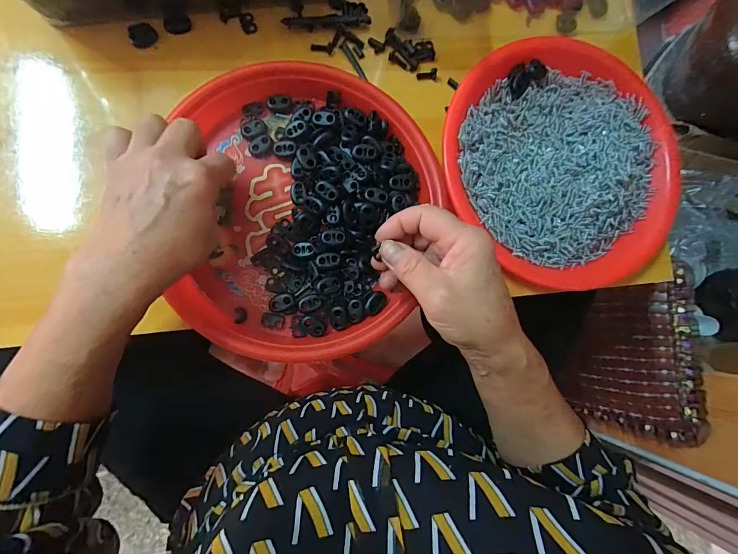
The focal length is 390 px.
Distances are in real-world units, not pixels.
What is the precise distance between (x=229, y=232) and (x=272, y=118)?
0.10 m

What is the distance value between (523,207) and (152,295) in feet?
0.98

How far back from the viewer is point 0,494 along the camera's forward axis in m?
0.21

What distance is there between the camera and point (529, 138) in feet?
1.17

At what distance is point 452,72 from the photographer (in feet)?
1.19

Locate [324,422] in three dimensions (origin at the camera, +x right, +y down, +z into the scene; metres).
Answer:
(-0.037, 0.122, 0.324)

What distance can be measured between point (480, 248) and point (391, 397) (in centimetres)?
17.3

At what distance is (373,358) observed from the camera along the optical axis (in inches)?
29.16

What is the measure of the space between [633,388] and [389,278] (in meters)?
0.67

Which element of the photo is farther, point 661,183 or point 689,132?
point 689,132

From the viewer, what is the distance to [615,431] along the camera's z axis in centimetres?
81.3

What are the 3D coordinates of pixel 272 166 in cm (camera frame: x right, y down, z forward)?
(-8.3, -9.4, 33.1)

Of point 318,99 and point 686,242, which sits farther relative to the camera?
point 686,242

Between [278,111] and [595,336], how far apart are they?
72.7cm

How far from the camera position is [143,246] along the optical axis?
227 millimetres

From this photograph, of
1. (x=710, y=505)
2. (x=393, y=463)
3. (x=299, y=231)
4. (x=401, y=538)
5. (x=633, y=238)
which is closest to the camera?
(x=401, y=538)

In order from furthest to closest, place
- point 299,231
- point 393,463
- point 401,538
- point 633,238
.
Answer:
point 633,238 > point 299,231 > point 393,463 > point 401,538

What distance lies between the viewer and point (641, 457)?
75.1cm

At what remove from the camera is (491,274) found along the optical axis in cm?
24.2

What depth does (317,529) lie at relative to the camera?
20.3 centimetres

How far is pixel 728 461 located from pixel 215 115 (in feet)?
3.28

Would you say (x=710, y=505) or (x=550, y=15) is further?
(x=710, y=505)

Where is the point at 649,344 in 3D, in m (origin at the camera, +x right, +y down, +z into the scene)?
(0.492, 0.118, 0.680)
